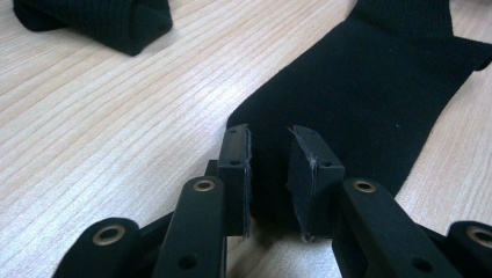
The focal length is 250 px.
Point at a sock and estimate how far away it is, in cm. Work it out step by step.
Position in the image: (366, 89)
Endpoints: (304, 53), (408, 171)
Span in pixels = sqrt((408 - 304)**2 + (171 - 53)**2) = 157 px
Real span ~ 8.4 cm
Depth = focal length * real span / span in pixels = 250 * 8.4 / 157 = 13.4 cm
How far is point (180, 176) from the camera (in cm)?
10.7
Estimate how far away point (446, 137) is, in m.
0.14
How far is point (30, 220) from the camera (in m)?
0.09
